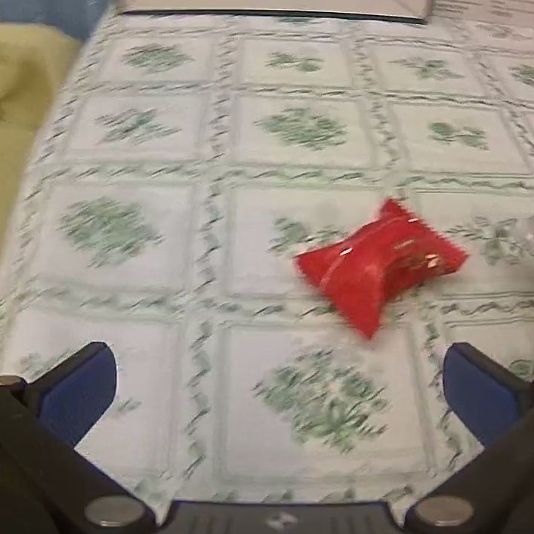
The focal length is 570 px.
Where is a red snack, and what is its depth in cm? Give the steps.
Position in the image: (393, 251)
Endpoints: (329, 300), (426, 225)
Apparent span = sqrt((426 - 329)**2 + (300 - 225)**2) = 123 px
True span ~ 5.7 cm
Distance = focal length * true span / apparent span = 570 * 5.7 / 123 = 26.4 cm
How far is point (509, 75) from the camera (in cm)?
41.8
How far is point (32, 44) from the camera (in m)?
0.808
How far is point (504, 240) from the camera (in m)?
0.288
